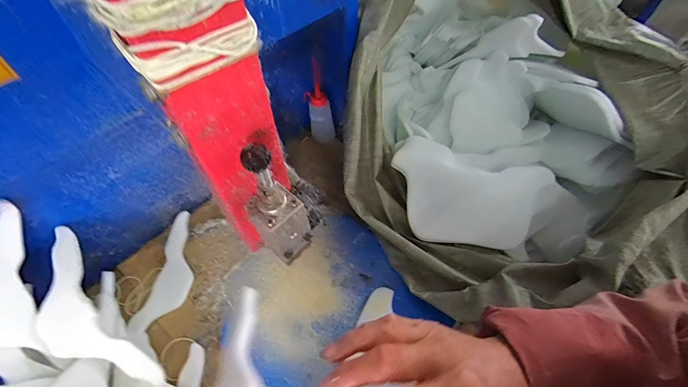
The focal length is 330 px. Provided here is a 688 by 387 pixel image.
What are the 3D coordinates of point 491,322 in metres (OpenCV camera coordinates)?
(0.137, 0.121, 0.303)

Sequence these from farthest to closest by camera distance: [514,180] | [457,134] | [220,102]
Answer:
1. [457,134]
2. [514,180]
3. [220,102]

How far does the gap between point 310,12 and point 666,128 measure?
57.4 centimetres

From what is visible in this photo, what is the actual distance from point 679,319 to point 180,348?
0.59 meters

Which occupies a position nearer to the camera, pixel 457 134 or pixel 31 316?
pixel 31 316

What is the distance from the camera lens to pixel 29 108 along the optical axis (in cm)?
27.7

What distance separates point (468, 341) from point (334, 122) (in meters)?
0.54

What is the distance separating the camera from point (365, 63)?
0.51m

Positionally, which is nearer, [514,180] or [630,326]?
[630,326]

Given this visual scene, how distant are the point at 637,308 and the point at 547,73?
1.394ft

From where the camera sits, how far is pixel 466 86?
62.1 cm

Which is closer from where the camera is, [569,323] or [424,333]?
[424,333]

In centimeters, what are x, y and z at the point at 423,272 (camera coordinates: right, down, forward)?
(13.1, 13.0, 53.5)

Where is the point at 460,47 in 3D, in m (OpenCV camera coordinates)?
(0.236, -0.297, 0.659)

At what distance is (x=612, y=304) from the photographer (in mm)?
312

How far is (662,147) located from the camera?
0.50 m

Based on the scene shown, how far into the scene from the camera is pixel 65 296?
0.42 metres

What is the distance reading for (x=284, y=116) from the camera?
0.68 m

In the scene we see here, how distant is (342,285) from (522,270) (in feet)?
0.88

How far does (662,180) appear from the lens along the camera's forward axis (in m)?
0.48

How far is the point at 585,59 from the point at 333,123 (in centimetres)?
46.9

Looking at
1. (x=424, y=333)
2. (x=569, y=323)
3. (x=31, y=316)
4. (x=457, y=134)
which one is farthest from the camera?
(x=457, y=134)

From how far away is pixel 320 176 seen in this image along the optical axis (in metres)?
0.66
